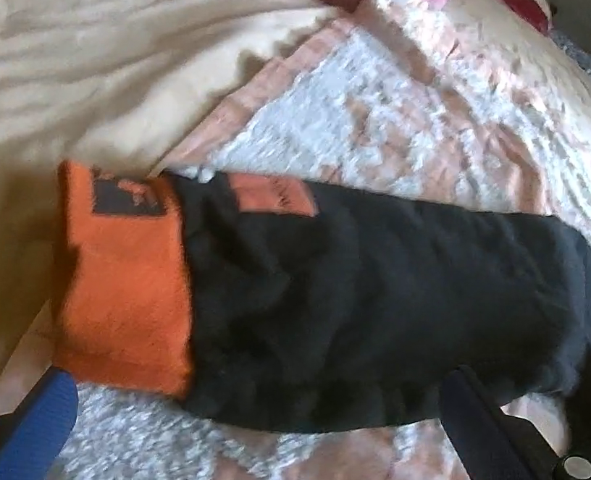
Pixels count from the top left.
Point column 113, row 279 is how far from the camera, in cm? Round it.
About 13 cm
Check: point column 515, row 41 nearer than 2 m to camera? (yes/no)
Yes
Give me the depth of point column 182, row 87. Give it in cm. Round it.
About 24 cm
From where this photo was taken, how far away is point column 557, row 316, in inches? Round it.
About 10 in
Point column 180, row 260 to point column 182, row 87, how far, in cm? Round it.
About 12 cm
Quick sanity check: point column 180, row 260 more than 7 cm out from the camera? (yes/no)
Yes
